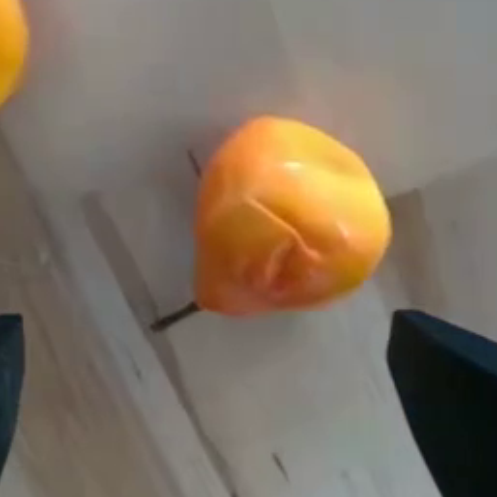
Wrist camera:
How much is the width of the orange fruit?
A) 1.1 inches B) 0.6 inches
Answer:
A
